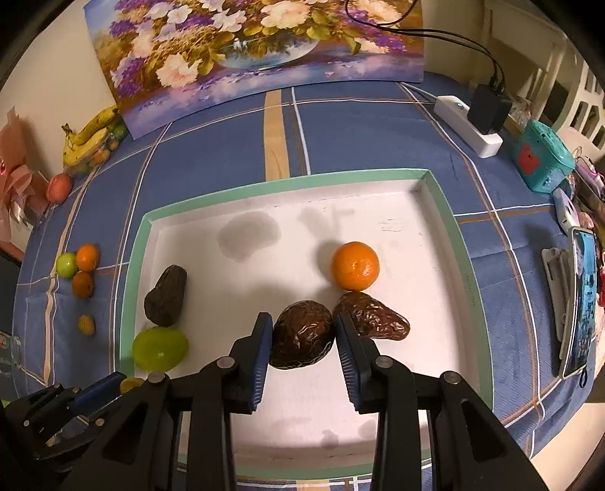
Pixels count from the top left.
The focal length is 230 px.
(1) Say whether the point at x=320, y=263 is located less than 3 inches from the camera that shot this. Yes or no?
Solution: no
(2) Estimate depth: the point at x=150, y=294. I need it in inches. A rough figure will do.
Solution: 6
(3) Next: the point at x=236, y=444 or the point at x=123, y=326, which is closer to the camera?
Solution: point at x=236, y=444
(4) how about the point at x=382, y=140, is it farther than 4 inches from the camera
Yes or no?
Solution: yes
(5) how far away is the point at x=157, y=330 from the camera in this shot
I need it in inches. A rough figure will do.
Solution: 6
